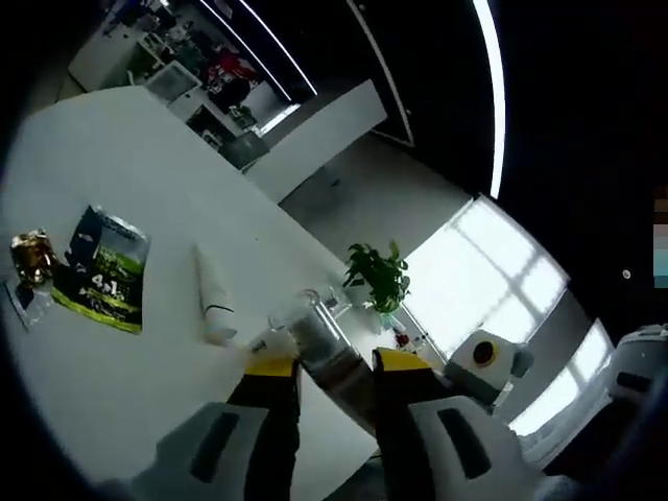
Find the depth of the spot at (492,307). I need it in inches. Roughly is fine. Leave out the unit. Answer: 77
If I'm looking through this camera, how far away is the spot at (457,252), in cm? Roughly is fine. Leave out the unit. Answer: 238
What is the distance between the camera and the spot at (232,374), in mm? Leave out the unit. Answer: 223
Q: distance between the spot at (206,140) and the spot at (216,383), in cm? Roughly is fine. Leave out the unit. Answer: 229
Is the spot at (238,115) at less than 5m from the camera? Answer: Yep
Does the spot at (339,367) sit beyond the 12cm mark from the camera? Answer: Nope
